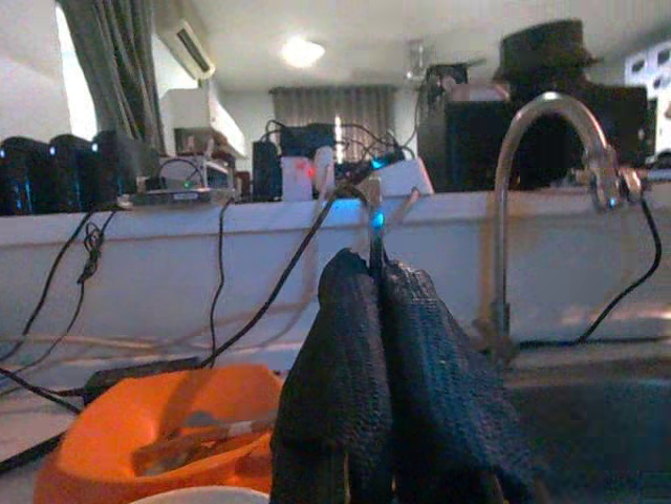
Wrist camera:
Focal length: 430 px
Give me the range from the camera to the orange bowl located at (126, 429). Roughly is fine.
398 mm
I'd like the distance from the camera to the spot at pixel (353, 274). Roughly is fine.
86 mm
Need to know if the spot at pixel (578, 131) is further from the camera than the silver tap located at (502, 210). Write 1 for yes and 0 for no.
0
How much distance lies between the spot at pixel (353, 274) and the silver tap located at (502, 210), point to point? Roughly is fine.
489 mm
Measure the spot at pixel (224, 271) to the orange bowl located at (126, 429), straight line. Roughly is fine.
224 mm
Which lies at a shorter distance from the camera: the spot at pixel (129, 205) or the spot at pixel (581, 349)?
The spot at pixel (129, 205)
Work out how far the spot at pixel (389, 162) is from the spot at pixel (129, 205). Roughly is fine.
328 mm
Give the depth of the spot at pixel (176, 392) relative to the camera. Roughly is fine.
451 mm
